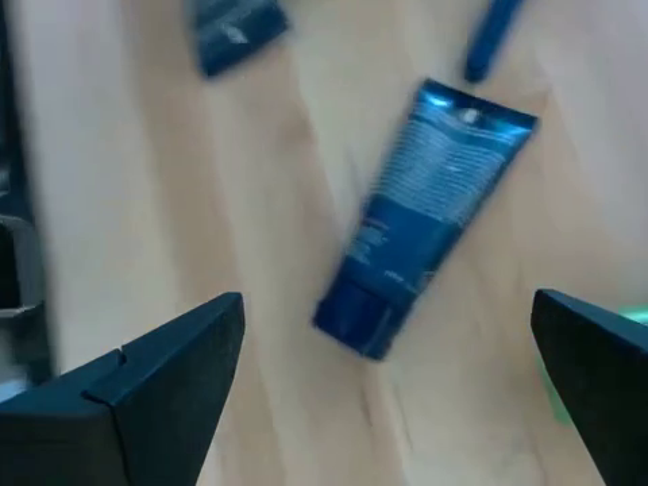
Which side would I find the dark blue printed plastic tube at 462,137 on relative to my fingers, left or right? Right.
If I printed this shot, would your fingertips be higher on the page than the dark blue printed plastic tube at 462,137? No.
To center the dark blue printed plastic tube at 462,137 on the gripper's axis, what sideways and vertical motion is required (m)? Right by 0.026 m / up by 0.036 m.
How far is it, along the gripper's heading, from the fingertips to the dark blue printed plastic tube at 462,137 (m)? 0.062 m.
